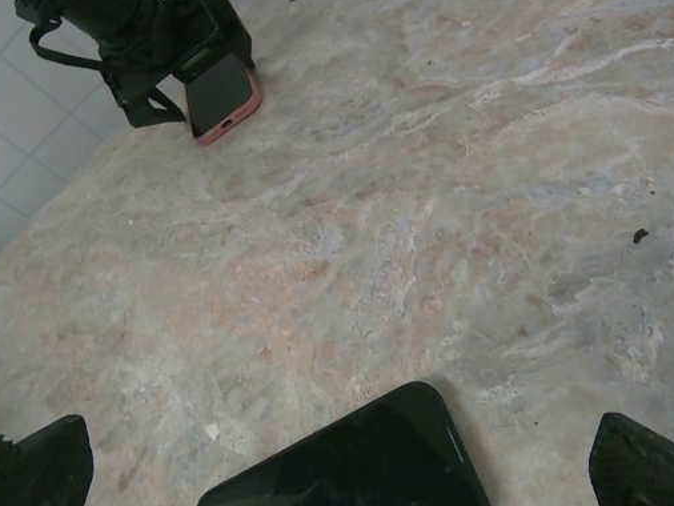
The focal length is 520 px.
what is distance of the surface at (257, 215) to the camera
~39.4 centimeters
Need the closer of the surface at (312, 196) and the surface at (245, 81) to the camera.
the surface at (312, 196)
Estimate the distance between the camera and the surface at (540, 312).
~25.1 centimeters
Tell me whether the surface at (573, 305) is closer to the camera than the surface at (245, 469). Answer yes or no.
yes
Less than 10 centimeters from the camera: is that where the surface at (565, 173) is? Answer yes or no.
no
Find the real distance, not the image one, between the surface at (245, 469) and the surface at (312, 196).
~18.5 centimeters
